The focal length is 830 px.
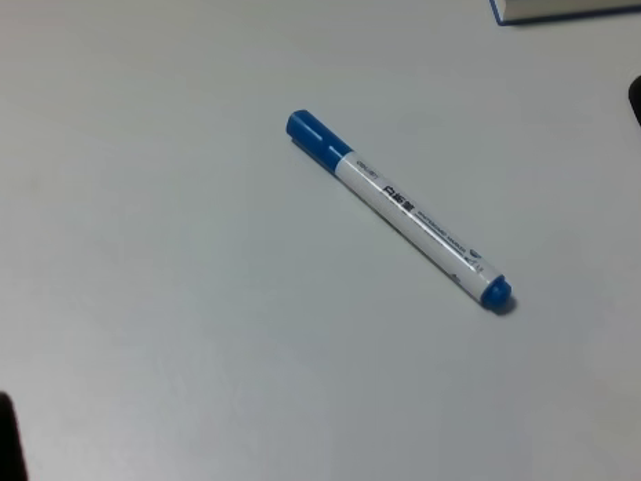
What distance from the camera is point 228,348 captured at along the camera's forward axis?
36.2cm

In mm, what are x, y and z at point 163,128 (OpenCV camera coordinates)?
(-79, -56, 425)

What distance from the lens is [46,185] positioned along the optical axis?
1.332ft

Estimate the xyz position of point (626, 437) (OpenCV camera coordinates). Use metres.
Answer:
(0.125, 0.081, 0.342)

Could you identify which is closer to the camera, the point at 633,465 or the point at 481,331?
the point at 633,465

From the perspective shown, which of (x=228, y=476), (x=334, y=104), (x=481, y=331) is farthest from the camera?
(x=334, y=104)

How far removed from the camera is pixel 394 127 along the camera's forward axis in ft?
1.40

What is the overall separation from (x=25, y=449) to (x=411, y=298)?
0.17 metres

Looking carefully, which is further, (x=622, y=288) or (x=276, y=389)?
(x=622, y=288)

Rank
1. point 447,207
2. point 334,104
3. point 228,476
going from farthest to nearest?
point 334,104 > point 447,207 > point 228,476

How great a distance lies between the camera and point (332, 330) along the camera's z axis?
0.37 meters

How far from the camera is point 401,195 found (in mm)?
390

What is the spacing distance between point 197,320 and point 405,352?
0.09 metres

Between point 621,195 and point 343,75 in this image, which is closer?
point 621,195

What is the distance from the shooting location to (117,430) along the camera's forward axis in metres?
0.34

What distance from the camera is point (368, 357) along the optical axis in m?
0.36

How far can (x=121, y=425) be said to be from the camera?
1.126 feet

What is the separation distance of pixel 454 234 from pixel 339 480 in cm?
12.0

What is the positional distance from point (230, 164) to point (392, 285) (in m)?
0.10

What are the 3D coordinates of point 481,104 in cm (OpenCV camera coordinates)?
(8.4, -7.1, 43.5)

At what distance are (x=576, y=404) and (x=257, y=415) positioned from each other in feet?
0.44

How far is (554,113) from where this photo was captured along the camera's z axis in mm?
432

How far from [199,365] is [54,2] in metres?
0.24
